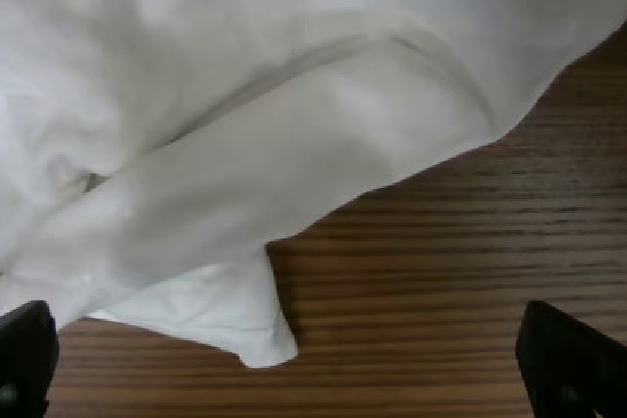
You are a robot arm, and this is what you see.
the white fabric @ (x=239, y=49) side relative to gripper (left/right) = left
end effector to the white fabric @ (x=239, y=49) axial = 0.06 m
